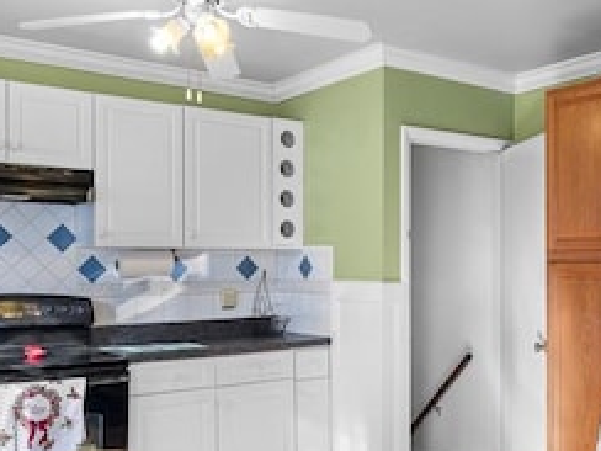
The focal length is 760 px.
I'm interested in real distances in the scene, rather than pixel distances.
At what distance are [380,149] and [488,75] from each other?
882 mm

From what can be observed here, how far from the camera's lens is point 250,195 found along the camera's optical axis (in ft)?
14.4

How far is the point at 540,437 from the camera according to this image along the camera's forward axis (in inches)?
150

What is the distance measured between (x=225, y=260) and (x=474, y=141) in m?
1.61

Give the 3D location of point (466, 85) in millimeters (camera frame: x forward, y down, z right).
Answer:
(4184, -785, 941)

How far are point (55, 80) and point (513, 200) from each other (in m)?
2.51

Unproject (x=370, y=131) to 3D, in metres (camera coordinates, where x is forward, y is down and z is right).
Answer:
(3.97, -0.49, 0.38)

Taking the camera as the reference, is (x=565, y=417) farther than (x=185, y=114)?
No

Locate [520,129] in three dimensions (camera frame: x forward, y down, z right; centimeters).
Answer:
(435, -56, 130)

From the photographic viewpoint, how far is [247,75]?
450cm

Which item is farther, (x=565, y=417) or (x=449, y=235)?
(x=449, y=235)

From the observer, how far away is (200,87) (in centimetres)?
454

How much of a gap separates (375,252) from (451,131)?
0.80m

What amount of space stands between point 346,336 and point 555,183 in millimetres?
1409

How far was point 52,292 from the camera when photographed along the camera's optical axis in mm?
4101

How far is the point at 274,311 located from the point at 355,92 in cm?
146

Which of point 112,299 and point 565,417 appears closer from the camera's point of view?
point 565,417

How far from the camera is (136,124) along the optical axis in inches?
160

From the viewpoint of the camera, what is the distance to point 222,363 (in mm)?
3909

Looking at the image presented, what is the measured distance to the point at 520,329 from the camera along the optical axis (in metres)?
4.08

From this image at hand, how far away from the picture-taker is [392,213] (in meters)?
3.93
